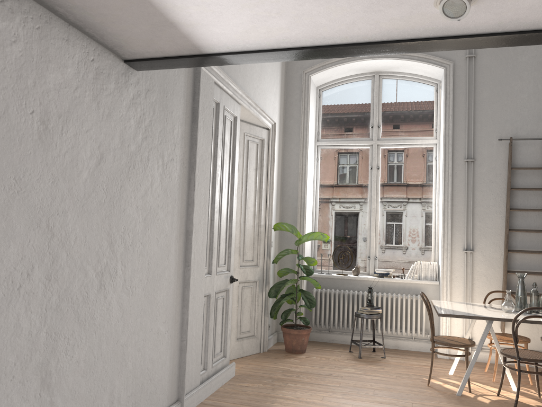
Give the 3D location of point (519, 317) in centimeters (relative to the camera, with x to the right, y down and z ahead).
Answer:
(230, 102, 434)

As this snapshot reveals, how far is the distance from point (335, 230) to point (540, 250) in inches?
104

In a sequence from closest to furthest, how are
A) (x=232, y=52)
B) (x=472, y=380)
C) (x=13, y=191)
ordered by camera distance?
(x=13, y=191)
(x=232, y=52)
(x=472, y=380)

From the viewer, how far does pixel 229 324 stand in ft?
15.8

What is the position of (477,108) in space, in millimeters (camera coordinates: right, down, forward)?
(2655, -1275, 6044)

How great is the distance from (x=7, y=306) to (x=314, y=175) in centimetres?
536

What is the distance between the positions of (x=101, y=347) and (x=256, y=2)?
6.69 feet

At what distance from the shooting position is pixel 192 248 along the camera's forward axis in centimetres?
386

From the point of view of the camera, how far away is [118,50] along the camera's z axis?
2.69 meters

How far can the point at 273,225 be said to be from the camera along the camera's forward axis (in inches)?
238

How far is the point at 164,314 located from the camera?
11.2ft

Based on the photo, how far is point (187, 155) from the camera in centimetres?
373

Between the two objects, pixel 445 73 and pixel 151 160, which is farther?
pixel 445 73

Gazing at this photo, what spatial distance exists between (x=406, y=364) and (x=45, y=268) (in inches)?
178

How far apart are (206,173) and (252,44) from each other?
1.73 m

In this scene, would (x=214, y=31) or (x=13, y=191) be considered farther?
(x=214, y=31)

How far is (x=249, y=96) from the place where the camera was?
198 inches

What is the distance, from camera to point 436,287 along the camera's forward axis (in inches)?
247

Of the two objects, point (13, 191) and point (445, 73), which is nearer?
point (13, 191)

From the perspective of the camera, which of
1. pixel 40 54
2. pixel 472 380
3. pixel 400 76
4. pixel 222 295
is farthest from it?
pixel 400 76

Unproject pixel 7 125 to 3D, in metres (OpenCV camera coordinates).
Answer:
(-1.14, -0.35, 2.03)

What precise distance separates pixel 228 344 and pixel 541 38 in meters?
3.76

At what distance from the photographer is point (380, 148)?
6833 mm
